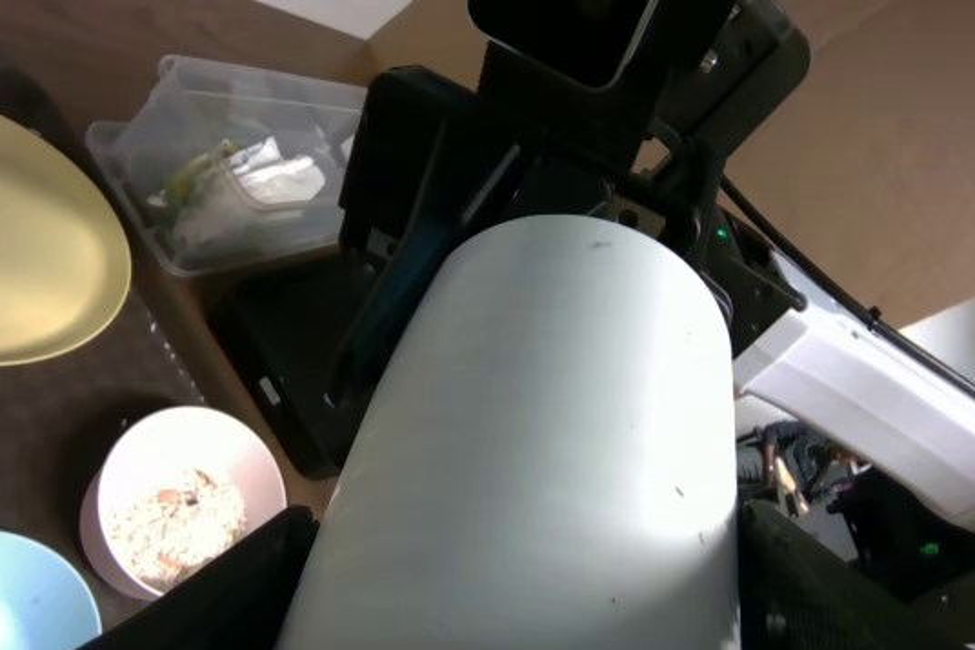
Along the tool axis, the bowl near (x=188, y=437) sits beyond the tool tip by 24.0 cm.
Projected onto the approach axis, the distance from the fingertips to the yellow plate near (x=26, y=237) comes to 29.7 cm.
With the gripper as reference, the yellow plate near (x=26, y=237) sits to the left.
